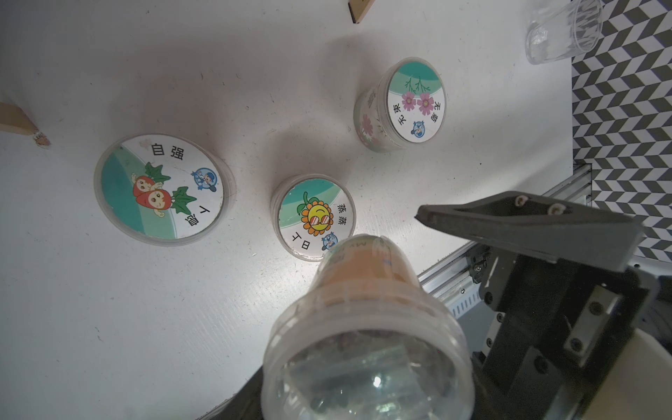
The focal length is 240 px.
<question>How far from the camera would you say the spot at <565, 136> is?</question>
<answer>Somewhere near 0.514 meters.</answer>
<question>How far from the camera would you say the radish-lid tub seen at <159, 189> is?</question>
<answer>Somewhere near 0.181 meters.</answer>
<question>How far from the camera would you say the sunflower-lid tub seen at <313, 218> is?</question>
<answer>Somewhere near 0.238 meters.</answer>
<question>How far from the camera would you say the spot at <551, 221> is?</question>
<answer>Somewhere near 0.100 meters.</answer>
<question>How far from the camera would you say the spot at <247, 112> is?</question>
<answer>Somewhere near 0.268 meters.</answer>
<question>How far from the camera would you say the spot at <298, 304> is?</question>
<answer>Somewhere near 0.076 meters.</answer>
